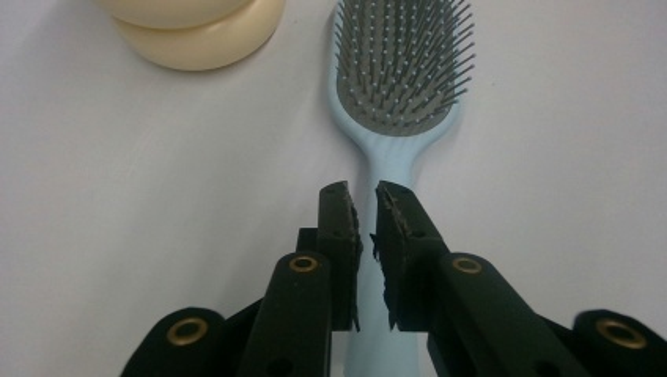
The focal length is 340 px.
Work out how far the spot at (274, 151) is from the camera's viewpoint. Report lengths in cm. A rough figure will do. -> ~19 cm
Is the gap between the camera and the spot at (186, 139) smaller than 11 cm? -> no
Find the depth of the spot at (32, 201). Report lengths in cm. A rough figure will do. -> ~18 cm
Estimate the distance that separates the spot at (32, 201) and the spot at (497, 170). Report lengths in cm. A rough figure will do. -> ~25 cm
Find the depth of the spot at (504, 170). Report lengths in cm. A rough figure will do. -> ~19 cm
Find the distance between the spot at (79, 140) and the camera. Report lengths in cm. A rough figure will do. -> ~19 cm
